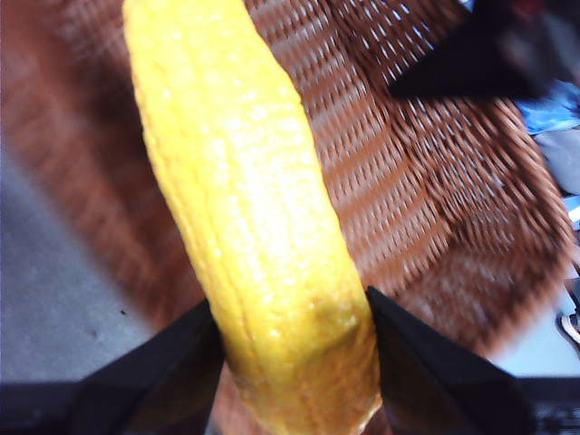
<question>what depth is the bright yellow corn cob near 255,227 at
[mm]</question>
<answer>I'd estimate 120 mm.</answer>
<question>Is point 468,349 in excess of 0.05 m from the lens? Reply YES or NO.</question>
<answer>YES.</answer>
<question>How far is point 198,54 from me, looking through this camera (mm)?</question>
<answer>It's 115 mm away.</answer>
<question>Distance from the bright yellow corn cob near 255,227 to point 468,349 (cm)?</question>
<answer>My estimate is 6.7 cm.</answer>
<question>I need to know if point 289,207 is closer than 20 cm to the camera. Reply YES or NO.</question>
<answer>YES.</answer>
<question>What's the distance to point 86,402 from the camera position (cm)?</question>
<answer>It's 9.0 cm away.</answer>
